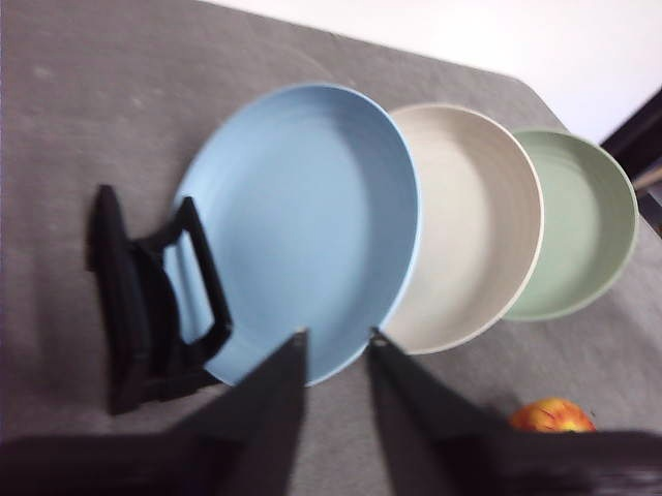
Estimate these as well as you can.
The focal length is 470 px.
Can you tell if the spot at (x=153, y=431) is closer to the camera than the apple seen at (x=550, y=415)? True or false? true
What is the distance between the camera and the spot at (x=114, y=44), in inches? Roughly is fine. 19 in
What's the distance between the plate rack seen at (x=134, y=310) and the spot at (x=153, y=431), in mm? 90 mm
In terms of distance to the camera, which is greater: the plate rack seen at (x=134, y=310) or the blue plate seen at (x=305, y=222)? the blue plate
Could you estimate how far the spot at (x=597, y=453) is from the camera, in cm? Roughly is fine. 5 cm
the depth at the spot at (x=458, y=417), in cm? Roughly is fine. 8 cm
